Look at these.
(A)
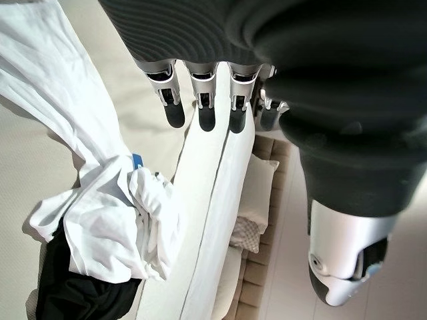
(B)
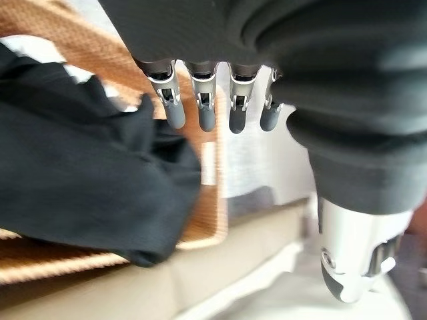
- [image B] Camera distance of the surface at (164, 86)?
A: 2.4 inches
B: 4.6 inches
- B
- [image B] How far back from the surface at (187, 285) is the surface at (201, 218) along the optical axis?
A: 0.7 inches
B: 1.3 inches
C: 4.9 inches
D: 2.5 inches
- D
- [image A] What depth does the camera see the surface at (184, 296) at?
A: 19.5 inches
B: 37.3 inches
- B
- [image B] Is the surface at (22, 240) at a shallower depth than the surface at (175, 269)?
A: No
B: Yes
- B
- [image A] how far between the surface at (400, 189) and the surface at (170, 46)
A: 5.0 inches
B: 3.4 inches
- B
